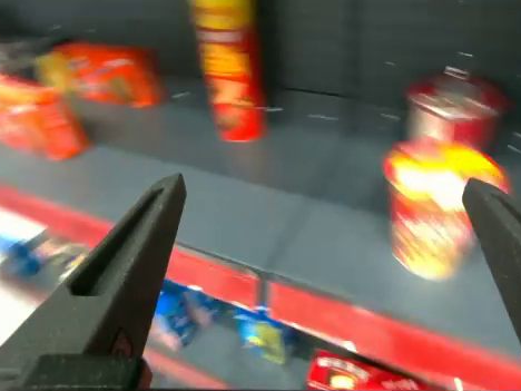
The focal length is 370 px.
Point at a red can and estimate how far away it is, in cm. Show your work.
Position in the image: (456, 104)
Edges: (409, 101), (498, 114)
Size in the image = sqrt((498 - 409)^2 + (114 - 101)^2) = 90 px
Physical size: about 9.3 cm
Depth = focal length * physical size / size in the image = 370 * 9.3 / 90 = 38.2 cm
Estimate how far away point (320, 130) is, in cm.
57.0
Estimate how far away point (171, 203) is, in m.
0.112
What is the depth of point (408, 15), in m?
0.444
